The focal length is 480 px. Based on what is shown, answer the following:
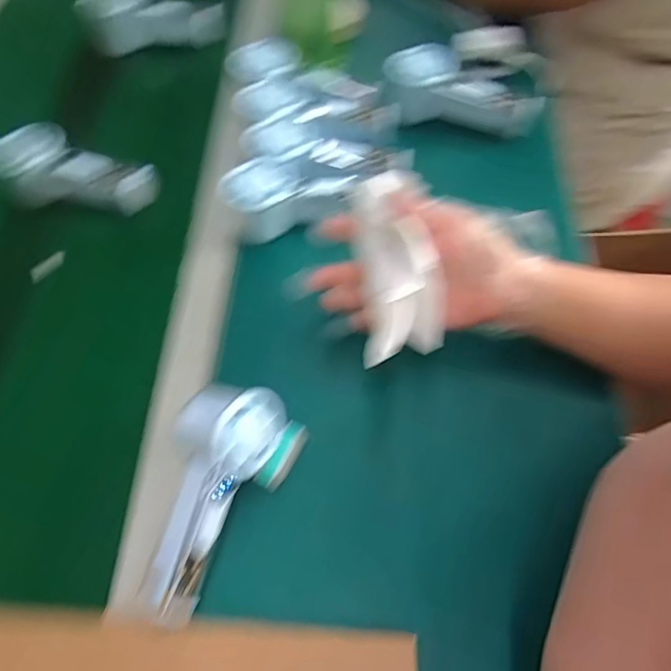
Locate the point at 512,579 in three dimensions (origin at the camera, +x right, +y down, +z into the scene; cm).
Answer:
(13.5, 18.7, 36.9)

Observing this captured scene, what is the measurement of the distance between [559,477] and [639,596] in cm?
12.8

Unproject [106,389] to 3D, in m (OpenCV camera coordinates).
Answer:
(-0.291, 0.068, 0.614)

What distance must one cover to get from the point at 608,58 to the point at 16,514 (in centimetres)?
92.7

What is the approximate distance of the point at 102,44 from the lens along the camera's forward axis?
0.619 metres

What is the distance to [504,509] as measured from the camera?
15.16 inches

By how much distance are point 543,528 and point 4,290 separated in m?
0.618

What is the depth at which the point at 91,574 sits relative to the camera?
54.4 centimetres

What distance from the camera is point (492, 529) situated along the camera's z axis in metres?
0.383

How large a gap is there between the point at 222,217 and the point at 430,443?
297mm

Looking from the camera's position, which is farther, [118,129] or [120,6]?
[118,129]

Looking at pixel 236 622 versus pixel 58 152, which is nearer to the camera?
pixel 236 622

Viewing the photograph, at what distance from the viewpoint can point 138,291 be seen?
611 mm

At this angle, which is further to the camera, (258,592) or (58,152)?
(58,152)

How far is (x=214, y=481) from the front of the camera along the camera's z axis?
342mm

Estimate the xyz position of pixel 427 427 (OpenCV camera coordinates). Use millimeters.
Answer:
(77, 77, 404)

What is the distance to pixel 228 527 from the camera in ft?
1.249

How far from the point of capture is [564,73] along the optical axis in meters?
0.671

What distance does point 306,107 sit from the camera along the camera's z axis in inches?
19.63

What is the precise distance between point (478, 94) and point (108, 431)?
0.586 metres

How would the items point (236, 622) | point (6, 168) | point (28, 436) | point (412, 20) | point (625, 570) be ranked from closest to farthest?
point (625, 570) < point (236, 622) < point (6, 168) < point (28, 436) < point (412, 20)

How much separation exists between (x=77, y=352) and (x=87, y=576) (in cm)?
26.0

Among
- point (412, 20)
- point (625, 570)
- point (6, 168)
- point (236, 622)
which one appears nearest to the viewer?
point (625, 570)
